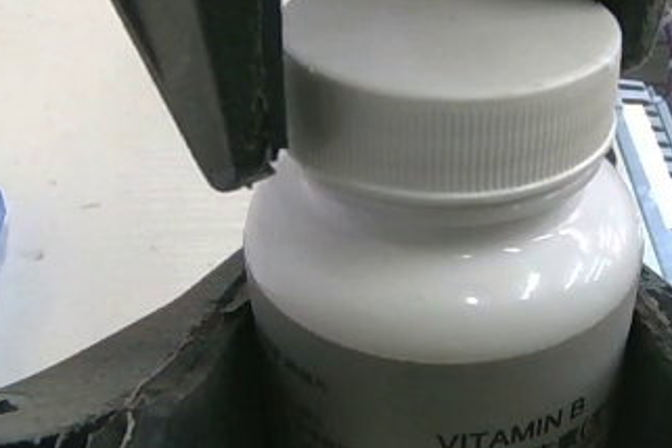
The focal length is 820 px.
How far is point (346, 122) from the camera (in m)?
0.08
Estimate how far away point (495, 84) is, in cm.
7.8
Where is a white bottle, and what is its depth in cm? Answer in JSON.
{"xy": [444, 233], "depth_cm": 8.5}
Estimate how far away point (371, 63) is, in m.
0.08
